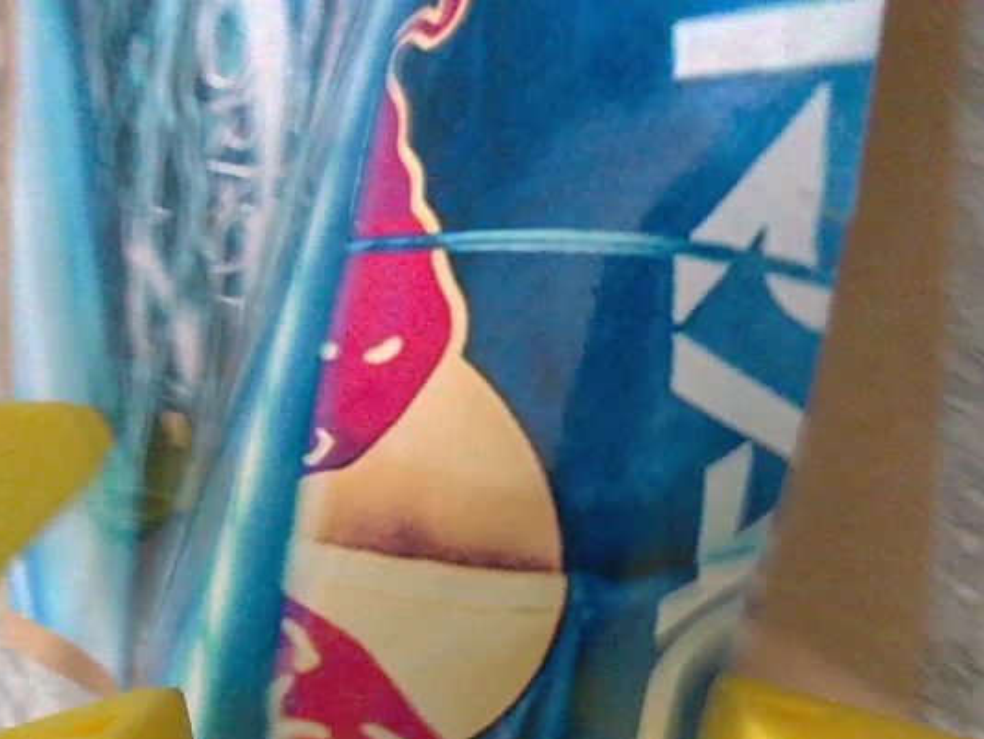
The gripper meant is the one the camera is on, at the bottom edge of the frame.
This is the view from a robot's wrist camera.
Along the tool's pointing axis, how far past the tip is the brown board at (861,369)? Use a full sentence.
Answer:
The forward distance from the fingertips along the approach axis to the brown board at (861,369) is 0.03 m.
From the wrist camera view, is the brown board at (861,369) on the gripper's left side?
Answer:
No
